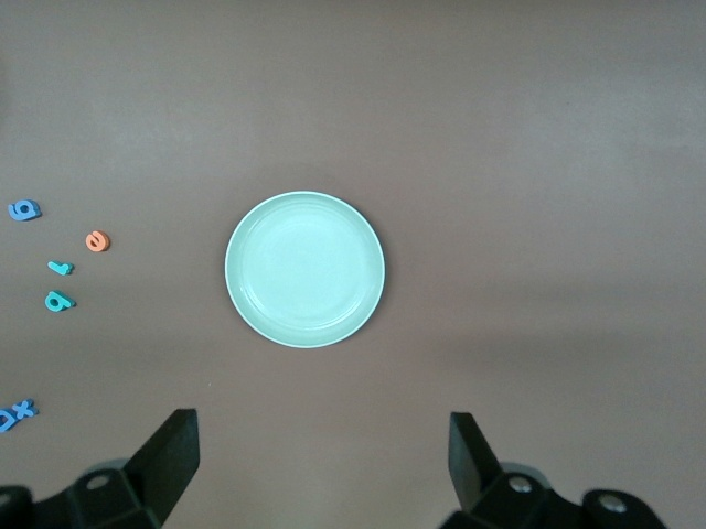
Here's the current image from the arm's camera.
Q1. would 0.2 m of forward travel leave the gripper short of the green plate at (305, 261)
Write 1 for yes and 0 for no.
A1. 1

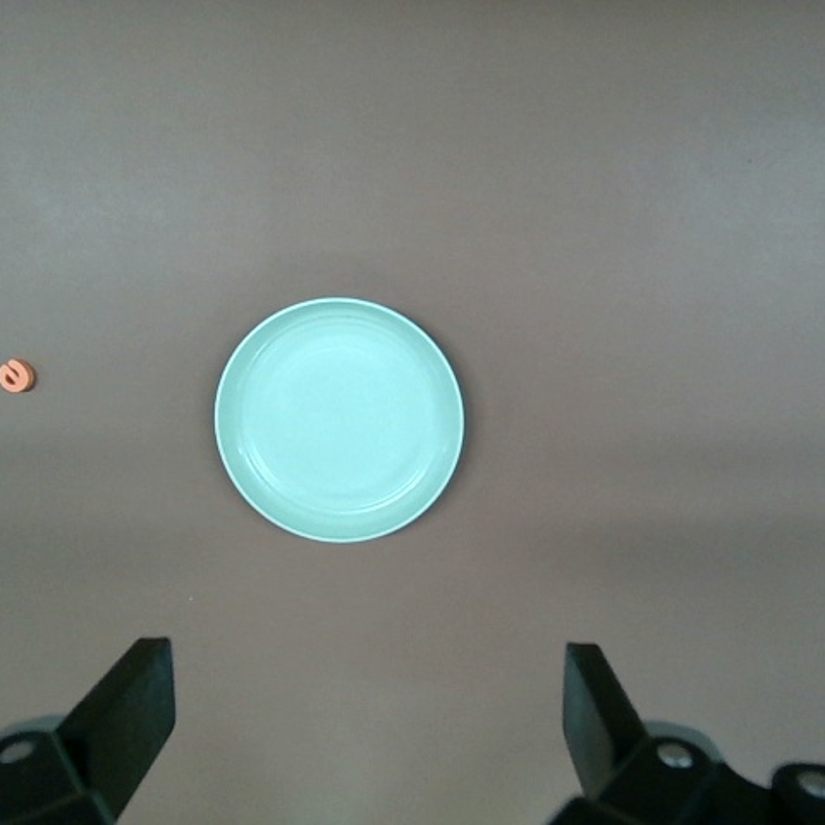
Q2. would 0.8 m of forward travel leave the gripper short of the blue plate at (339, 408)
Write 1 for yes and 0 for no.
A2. 0

